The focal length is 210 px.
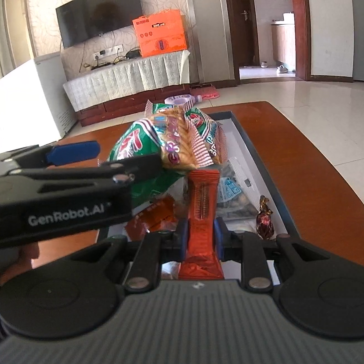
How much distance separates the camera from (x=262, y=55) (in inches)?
109.63

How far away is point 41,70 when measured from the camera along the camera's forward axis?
132.2cm

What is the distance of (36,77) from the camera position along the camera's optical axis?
1284 millimetres

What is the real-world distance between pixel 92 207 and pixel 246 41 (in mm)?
3606

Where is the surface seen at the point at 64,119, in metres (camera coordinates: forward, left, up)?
(1.775, 1.195, 0.603)

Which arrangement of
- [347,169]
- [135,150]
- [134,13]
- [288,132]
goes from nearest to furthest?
[135,150] < [288,132] < [347,169] < [134,13]

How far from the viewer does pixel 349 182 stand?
2.399 ft

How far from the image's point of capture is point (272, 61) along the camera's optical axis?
283.2 cm

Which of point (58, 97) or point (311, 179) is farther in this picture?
point (58, 97)

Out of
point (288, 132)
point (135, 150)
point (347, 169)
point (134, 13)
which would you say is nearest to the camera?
point (135, 150)

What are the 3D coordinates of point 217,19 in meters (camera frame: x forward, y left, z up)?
(1.558, -0.317, 1.597)

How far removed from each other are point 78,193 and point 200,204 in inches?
3.11

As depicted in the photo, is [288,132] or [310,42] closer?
[288,132]

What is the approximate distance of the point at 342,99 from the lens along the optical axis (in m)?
1.466

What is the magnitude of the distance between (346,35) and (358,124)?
66.45 inches

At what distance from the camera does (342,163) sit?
32.50 inches

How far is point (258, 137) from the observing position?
0.331 meters

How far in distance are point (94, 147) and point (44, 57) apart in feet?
6.499

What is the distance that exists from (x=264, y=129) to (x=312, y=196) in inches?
6.91

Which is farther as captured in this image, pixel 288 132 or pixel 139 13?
pixel 139 13

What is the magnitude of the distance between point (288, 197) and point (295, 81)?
8.099 ft

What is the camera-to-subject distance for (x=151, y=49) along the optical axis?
147.7cm

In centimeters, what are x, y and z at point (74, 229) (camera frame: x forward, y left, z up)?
(8.2, 4.9, -2.1)
